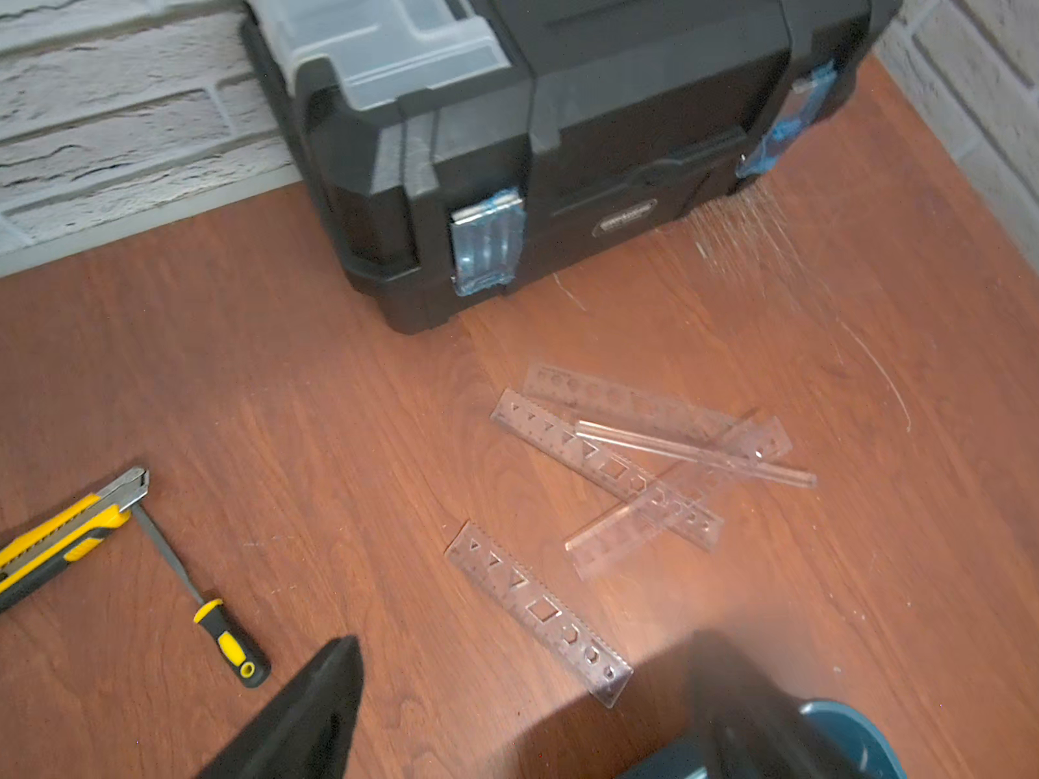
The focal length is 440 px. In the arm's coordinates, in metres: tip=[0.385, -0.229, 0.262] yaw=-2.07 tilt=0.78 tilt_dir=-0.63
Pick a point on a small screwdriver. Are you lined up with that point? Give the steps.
Small screwdriver: at (226, 637)
Spot straight below the gripper: (489, 569)
Gap right in the picture ≈ -0.174 m
Gap up in the picture ≈ -0.037 m
Picture right, in the arm's axes = (cos(yaw), sin(yaw)) = (cos(-2.07), sin(-2.07)) = (-0.479, -0.878)
Picture up, in the arm's axes = (-sin(yaw), cos(yaw)) = (0.878, -0.479)
Move = gap right × picture right + gap up × picture up = -0.174 × (-0.479, -0.878) + (-0.037) × (0.878, -0.479) = (0.051, 0.170) m
New position = tip + move = (0.385, -0.229) + (0.051, 0.170) = (0.436, -0.059) m
Length of the move = √(0.051² + 0.170²) = 0.177 m
Lined up (within 0.02 m)? 0.177 ≥ 0.02, so no
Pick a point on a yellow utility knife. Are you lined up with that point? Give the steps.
Yellow utility knife: at (15, 566)
Spot straight below the gripper: (489, 569)
Gap right in the picture ≈ -0.312 m
Gap up in the picture ≈ 0.005 m
Picture right, in the arm's axes = (cos(yaw), sin(yaw)) = (cos(-2.07), sin(-2.07)) = (-0.479, -0.878)
Picture up, in the arm's axes = (-sin(yaw), cos(yaw)) = (0.878, -0.479)
Move = gap right × picture right + gap up × picture up = -0.312 × (-0.479, -0.878) + 0.005 × (0.878, -0.479) = (0.154, 0.272) m
New position = tip + move = (0.385, -0.229) + (0.154, 0.272) = (0.539, 0.043) m
Length of the move = √(0.154² + 0.272²) = 0.313 m
Lined up (within 0.02 m)? 0.313 ≥ 0.02, so no
